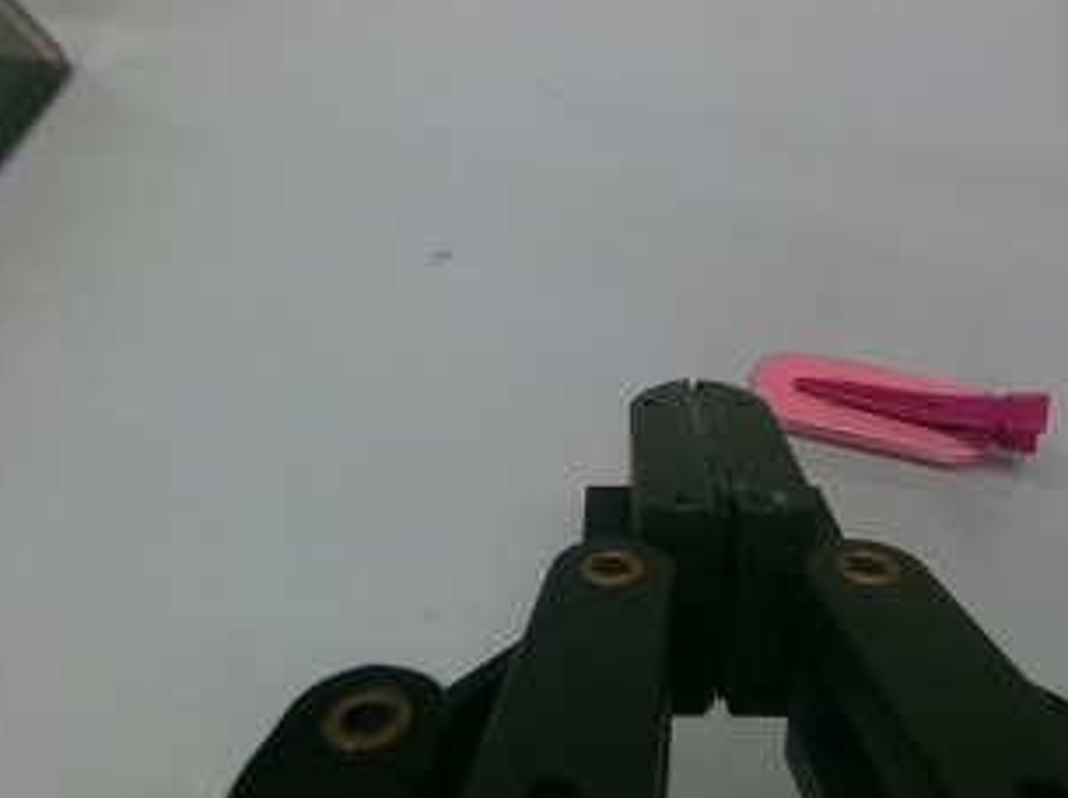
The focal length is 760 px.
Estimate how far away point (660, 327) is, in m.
0.162
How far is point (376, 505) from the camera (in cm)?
15.4
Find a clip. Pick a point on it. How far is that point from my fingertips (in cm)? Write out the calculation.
Where the fingertips would meet: pixel (692, 449), depth ≈ 11.2 cm
Clip: pixel (884, 411), depth ≈ 14.2 cm
Ahead = object depth - fingertip depth = 14.2 - 11.2 = 3.0 cm
Right of the fingertips ≈ 3.8 cm
Down from the fingertips ≈ -0.5 cm
Distance = √(ahead² + right² + down²) = √(3.0² + 3.8² + (-0.5)²) = 4.9 cm
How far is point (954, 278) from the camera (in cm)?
15.7
